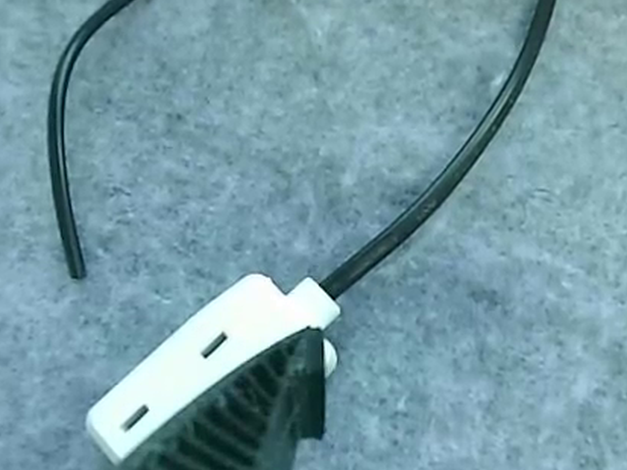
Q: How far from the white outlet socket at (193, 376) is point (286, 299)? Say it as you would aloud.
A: Twenty-six millimetres
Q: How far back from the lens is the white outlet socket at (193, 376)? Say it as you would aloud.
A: One hundred fifty-two millimetres
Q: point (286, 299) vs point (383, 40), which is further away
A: Point (383, 40)
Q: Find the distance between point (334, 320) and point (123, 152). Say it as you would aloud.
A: Seventy-seven millimetres
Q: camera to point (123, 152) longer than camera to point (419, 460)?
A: Yes
